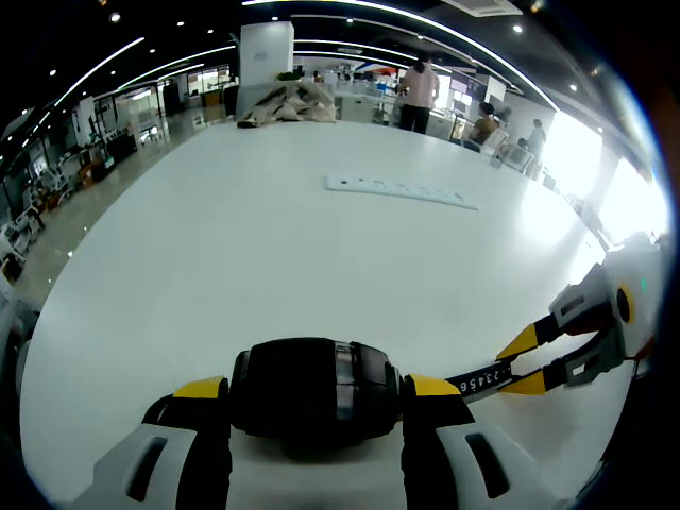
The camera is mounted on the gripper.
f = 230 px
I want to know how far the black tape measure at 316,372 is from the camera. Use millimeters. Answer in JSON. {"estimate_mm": 71}
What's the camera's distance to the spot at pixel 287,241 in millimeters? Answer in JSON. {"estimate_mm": 241}
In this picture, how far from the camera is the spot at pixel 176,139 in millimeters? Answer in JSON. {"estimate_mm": 2812}
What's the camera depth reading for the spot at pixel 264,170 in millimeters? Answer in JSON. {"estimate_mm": 364}
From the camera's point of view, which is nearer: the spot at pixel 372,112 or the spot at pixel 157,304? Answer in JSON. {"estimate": "spot at pixel 157,304"}
